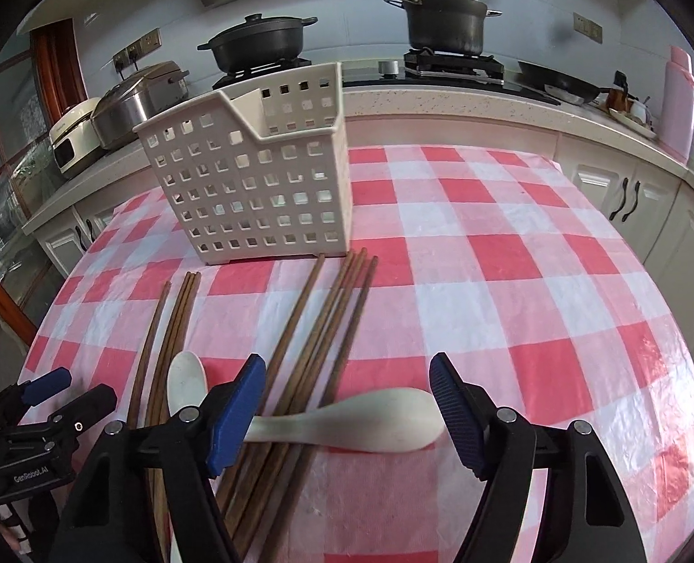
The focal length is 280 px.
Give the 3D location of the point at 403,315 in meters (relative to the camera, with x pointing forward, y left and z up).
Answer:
(0.183, -0.038, -0.023)

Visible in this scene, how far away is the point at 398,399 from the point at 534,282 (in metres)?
0.150

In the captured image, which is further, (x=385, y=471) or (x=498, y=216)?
(x=498, y=216)

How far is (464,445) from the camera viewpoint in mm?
68

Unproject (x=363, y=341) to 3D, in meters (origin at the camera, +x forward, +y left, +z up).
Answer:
(0.173, -0.010, -0.037)

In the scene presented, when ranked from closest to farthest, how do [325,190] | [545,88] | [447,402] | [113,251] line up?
[447,402], [325,190], [113,251], [545,88]

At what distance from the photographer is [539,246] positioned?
0.708 feet

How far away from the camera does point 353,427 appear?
0.122m

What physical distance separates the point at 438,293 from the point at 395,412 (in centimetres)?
9.8

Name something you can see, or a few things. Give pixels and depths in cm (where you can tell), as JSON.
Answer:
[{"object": "pink flask", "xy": [683, 101]}, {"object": "counter", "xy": [460, 106], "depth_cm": 33.7}, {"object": "cream perforated utensil basket", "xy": [259, 183], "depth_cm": 18.0}, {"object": "stove", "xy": [453, 64], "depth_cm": 44.5}]

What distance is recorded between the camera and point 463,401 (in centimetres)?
7.7

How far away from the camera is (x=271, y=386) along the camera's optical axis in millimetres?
156

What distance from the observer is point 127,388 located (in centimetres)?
15.8

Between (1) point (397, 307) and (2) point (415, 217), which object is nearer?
(1) point (397, 307)

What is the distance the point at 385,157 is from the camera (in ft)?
1.211

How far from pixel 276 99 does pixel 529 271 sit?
25.5 centimetres

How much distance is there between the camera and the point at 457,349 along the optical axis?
16.1cm

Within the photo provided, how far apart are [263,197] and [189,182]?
0.198 feet
